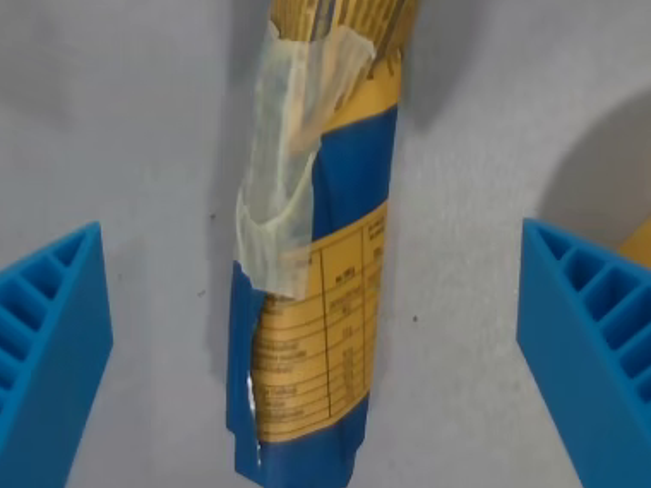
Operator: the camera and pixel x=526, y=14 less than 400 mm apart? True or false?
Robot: true
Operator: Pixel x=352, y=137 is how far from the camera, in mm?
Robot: 222 mm
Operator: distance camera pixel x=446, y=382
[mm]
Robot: 271 mm
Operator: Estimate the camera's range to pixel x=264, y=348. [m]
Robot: 0.226 m
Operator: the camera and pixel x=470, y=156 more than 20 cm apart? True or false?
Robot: true
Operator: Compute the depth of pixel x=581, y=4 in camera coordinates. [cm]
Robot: 23.3 cm
